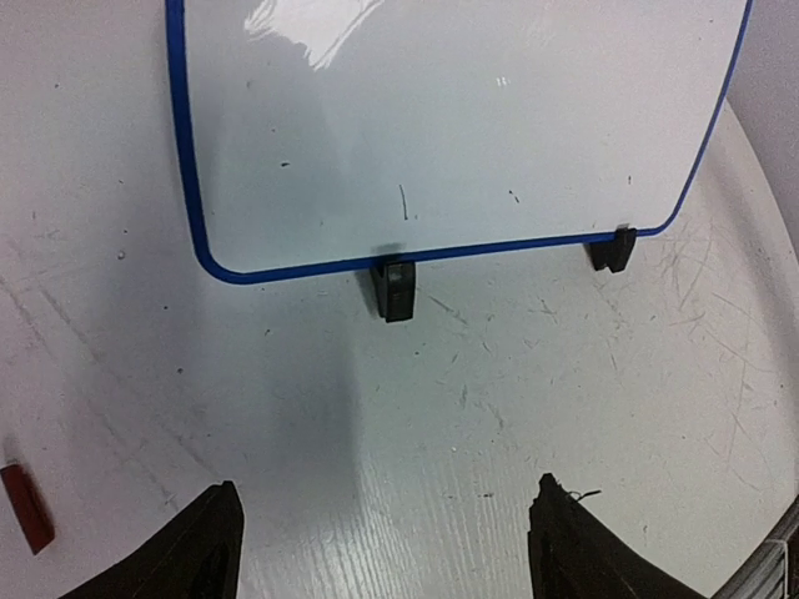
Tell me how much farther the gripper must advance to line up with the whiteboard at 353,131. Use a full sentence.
Only counting the approach direction, the whiteboard at 353,131 is forward of the fingertip plane by 9.6 cm.
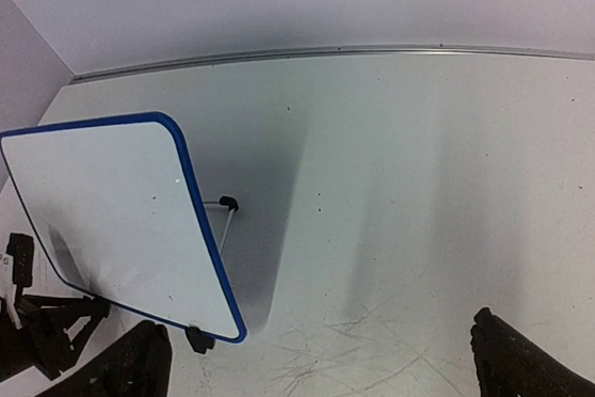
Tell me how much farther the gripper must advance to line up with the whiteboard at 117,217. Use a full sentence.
Only counting the approach direction, the whiteboard at 117,217 is forward of the fingertip plane by 16.1 cm.
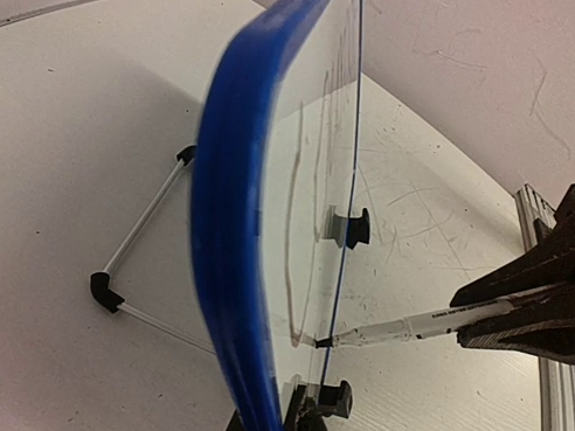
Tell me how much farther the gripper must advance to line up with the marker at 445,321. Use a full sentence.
Only counting the approach direction, the marker at 445,321 is forward of the fingertip plane by 4.5 cm.
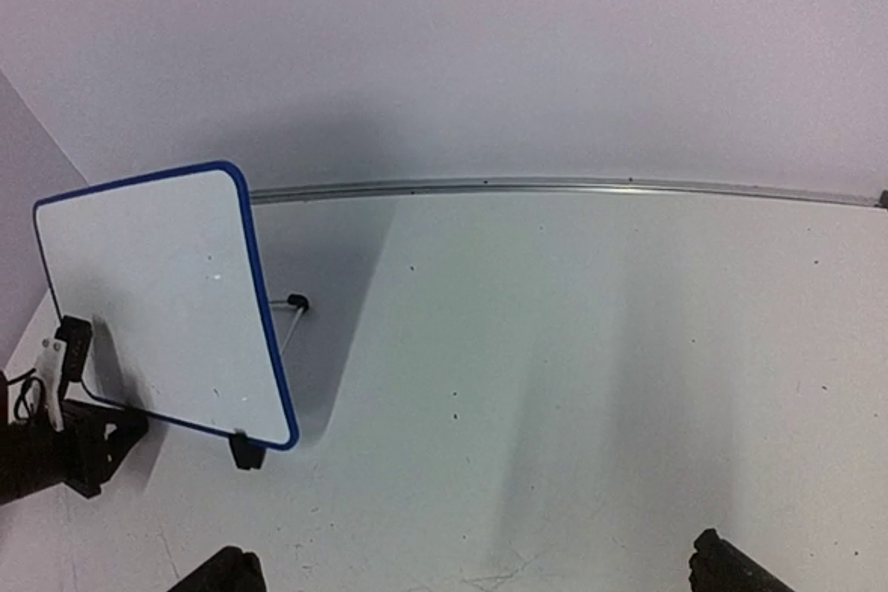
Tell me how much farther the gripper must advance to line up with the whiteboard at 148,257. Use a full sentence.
Only counting the approach direction, the whiteboard at 148,257 is forward of the fingertip plane by 24.8 cm.
